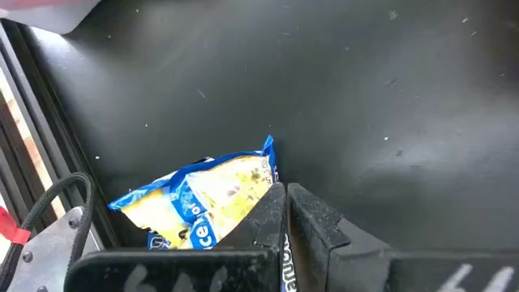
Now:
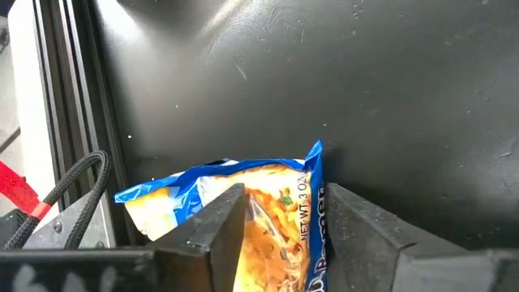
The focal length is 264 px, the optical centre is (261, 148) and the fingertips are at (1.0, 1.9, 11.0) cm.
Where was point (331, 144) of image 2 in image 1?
[276, 138]
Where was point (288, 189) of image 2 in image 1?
[256, 169]
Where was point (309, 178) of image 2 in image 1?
[268, 159]
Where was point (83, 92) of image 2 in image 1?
[40, 126]
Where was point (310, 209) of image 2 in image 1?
[272, 178]
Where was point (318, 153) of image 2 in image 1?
[270, 144]
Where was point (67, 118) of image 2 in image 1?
[16, 158]
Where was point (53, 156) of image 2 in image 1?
[3, 191]
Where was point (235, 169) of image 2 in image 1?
[215, 163]
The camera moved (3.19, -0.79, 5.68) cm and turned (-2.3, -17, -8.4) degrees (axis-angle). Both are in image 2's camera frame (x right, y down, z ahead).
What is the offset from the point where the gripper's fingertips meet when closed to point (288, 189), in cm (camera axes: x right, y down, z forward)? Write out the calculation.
In image 1: (256, 169)
Lens distortion: small
Corrected for the turn = (256, 169) rotated by (2.3, 17, 8.4) degrees = (334, 164)
Parallax in x = 334 - 288 = 46 px
Pixels from centre = 334 - 261 = 73 px
Depth = (focal length · move right - pixels from centre · move ahead) / parallax = (264 · 3.19 - 73 · 5.68) / 46 = (842.16 - 414.64) / 46 = 427.52 / 46 = 9.3 cm
Right of the camera = (x - centre x) · depth / focal length = (288 - 261) · 9.3 / 264 = 1.0 cm
Down from the camera = (y - centre y) · depth / focal length = (189 - 148) · 9.3 / 264 = 1.4 cm
From the fingertips = (right, down, depth) - fingertips = (1.0, 1.4, 9.3) - (1.0, 1.9, 11.0) = (0.0, -0.5, -1.7) cm
Is that point where the fingertips would close? yes
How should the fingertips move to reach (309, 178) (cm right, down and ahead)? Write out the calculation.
In image 1: (268, 159)
Lens distortion: small
Corrected for the turn = (268, 159) rotated by (2.3, 17, 8.4) degrees = (348, 156)
Parallax in x = 348 - 309 = 39 px
Pixels from centre = 348 - 261 = 87 px
Depth = (focal length · move right - pixels from centre · move ahead) / parallax = (264 · 3.19 - 87 · 5.68) / 39 = (842.16 - 494.16) / 39 = 348 / 39 = 8.9 cm
Right of the camera = (x - centre x) · depth / focal length = (309 - 261) · 8.9 / 264 = 1.6 cm
Down from the camera = (y - centre y) · depth / focal length = (178 - 148) · 8.9 / 264 = 1.0 cm
From the fingertips = (right, down, depth) - fingertips = (1.6, 1.0, 8.9) - (1.0, 1.9, 11.0) = (0.6, -0.9, -2.1) cm
Is that point where the fingertips would close? maybe
